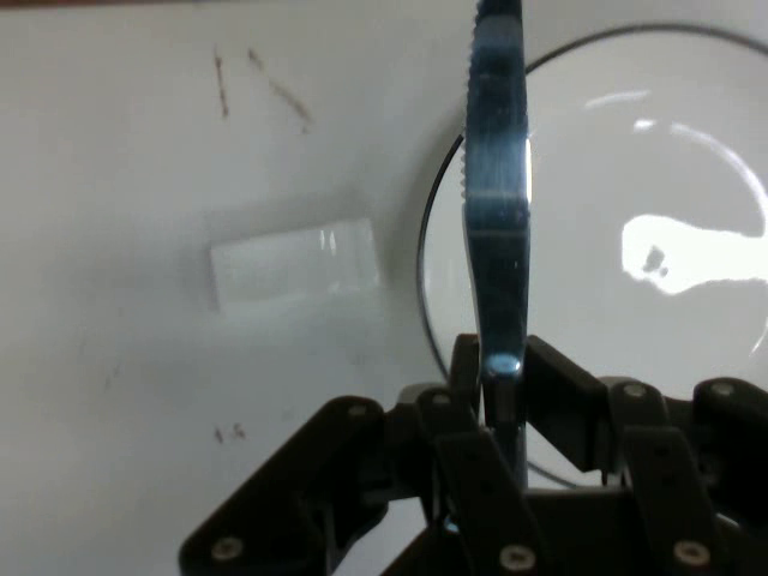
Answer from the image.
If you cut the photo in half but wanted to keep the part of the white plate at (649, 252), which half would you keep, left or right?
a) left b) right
b) right

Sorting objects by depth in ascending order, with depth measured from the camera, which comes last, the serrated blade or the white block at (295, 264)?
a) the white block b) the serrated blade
a) the white block

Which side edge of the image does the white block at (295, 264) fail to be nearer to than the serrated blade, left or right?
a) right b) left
a) right

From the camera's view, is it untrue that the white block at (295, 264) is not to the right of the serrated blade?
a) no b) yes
a) no

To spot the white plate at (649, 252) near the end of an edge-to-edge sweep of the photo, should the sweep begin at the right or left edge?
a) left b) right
a) left

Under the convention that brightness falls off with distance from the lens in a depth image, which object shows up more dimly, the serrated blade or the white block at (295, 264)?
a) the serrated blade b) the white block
b) the white block

